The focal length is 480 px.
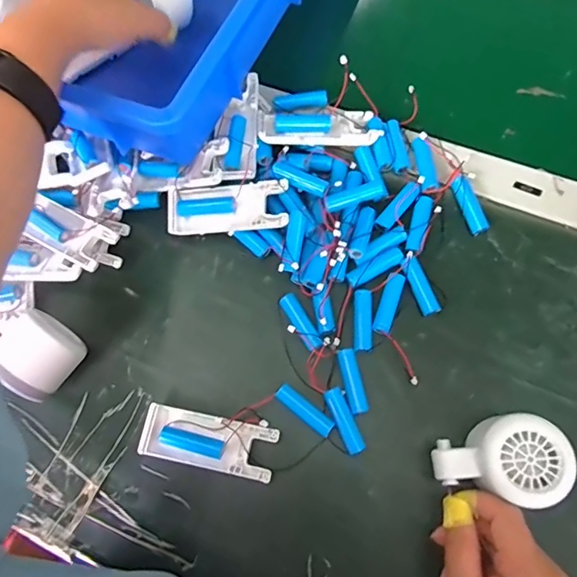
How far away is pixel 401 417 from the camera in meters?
0.380

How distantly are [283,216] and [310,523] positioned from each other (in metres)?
0.240

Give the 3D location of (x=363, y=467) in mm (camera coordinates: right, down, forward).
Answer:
(57, 138, 371)

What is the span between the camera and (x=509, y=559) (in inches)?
11.56

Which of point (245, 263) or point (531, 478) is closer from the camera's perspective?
point (531, 478)

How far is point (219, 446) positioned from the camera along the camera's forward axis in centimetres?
37.3

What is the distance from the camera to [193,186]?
0.423 meters

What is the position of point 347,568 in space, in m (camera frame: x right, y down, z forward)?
(0.043, 0.204, 0.348)

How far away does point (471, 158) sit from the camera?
1.412 ft

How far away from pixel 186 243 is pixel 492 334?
0.273m

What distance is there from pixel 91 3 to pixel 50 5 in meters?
0.029

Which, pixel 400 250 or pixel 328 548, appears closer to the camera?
pixel 328 548

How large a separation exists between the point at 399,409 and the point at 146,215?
282 millimetres

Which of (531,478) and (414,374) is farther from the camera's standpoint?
(414,374)

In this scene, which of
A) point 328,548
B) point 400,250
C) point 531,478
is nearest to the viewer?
point 531,478

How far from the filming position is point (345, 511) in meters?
0.362

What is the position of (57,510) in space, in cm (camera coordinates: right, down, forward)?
(-18.2, 17.5, 37.3)

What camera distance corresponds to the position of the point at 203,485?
0.374 meters

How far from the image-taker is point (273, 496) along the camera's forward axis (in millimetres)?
371

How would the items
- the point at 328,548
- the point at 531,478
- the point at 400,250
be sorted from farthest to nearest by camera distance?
1. the point at 400,250
2. the point at 328,548
3. the point at 531,478

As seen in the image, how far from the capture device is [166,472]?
38.1cm

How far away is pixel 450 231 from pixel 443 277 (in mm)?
44
